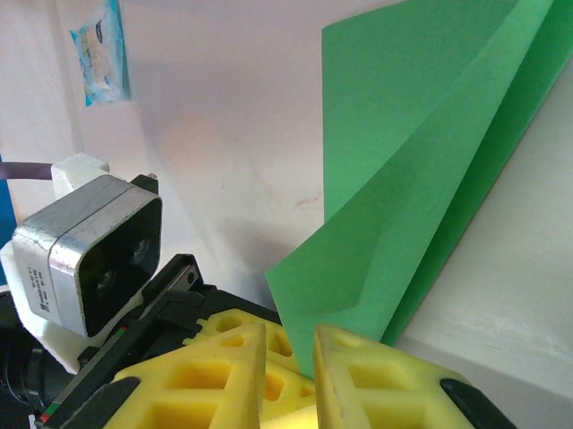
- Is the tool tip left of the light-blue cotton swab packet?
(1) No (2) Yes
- (1) No
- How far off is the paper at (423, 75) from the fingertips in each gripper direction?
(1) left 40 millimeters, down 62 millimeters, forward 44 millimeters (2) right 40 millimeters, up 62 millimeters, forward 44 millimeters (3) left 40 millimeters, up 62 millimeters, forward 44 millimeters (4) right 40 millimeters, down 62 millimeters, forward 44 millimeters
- (2) right 40 millimeters, up 62 millimeters, forward 44 millimeters
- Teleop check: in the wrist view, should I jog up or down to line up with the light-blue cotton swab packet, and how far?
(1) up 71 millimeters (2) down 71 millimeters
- (1) up 71 millimeters
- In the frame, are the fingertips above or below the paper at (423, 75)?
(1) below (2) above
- (1) below
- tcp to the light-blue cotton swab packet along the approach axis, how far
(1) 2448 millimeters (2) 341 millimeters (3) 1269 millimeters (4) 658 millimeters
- (2) 341 millimeters
